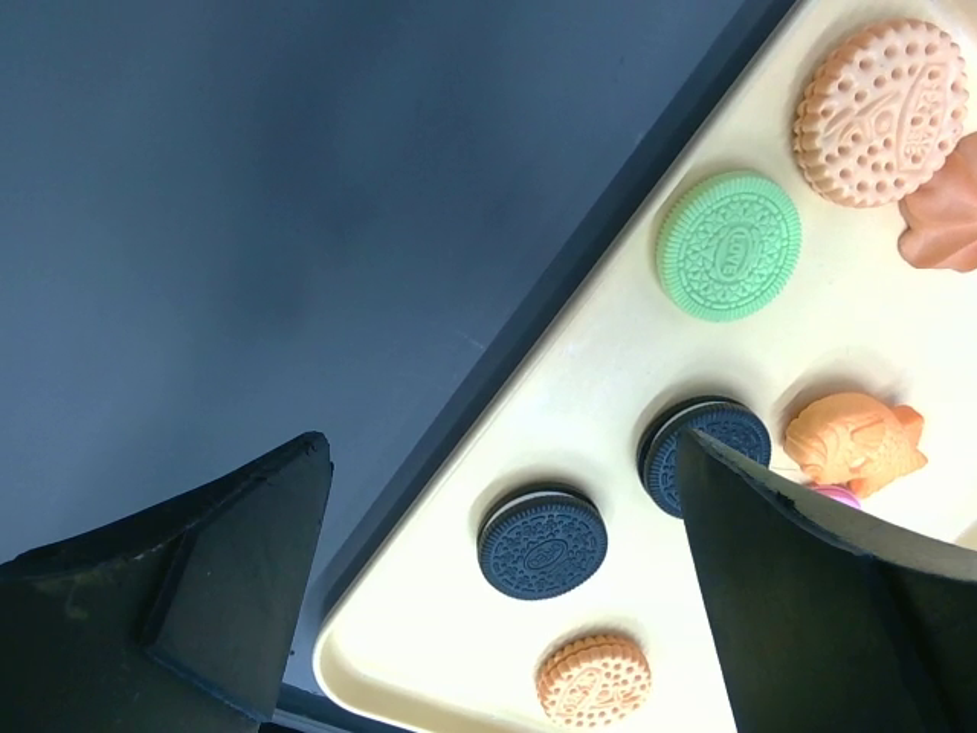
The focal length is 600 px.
A tray lid slides in from the camera's right side. Which is hidden last: the round black cookie at <544, 535> or the fish-shaped orange cookie at <846, 439>?
The round black cookie
Along the image's horizontal, which way should someone push the fish-shaped orange cookie at <846, 439> to move it toward the round black cookie at <544, 535>, left or right?
Left
